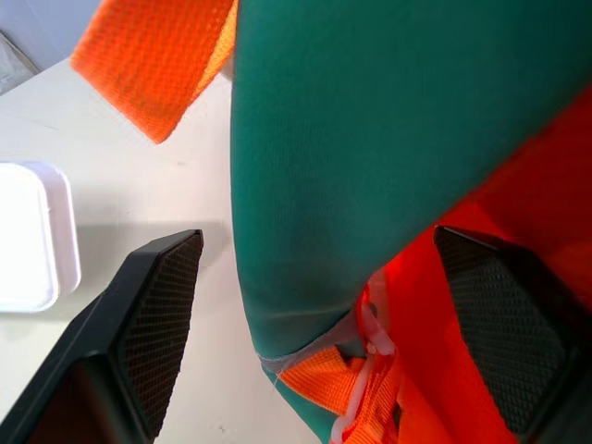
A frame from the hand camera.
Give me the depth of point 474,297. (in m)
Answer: That's 0.083 m.
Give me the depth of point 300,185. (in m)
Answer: That's 0.071 m.
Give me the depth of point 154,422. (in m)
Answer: That's 0.071 m.
